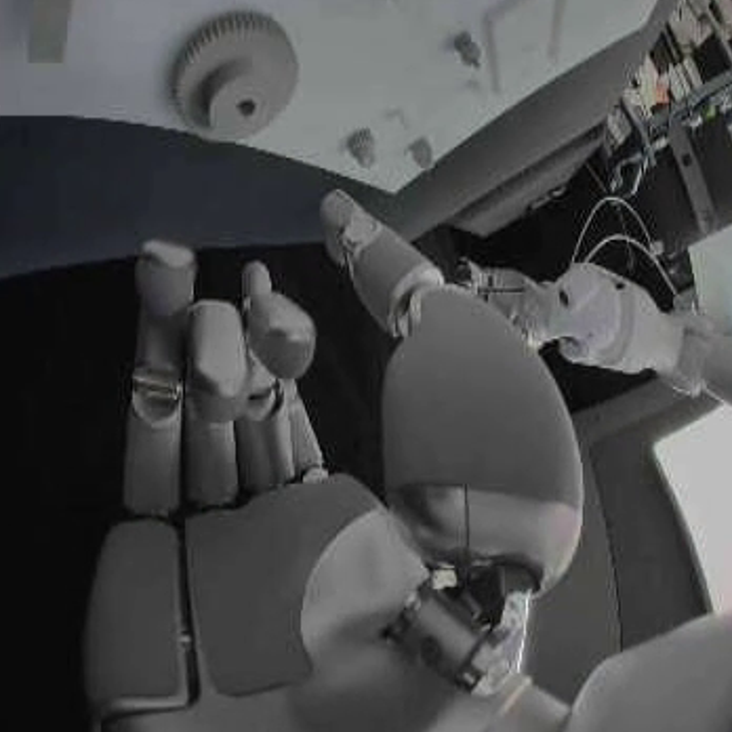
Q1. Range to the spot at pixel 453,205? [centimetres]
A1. 60.6 cm.

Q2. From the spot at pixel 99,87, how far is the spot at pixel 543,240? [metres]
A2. 2.992 m.

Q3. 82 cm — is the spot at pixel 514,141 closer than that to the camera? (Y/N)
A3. Y.

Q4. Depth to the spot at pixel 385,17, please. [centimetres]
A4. 10.1 cm.

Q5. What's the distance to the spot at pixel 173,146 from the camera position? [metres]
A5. 0.115 m.

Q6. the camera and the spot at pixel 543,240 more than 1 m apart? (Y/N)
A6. Y.

